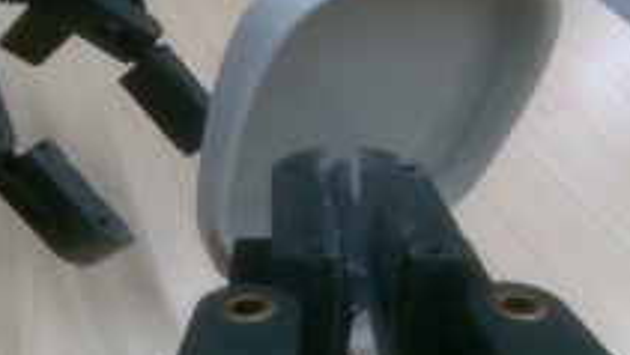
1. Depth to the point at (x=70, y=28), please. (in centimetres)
Maybe 22.2 cm.
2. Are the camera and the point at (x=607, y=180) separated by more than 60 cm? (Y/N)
N
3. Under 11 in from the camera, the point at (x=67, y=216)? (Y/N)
Y
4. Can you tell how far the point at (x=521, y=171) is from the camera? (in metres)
Close to 0.379 m.
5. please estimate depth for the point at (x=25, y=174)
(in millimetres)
177 mm.
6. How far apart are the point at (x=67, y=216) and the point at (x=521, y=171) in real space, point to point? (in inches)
roughly 10.8 in
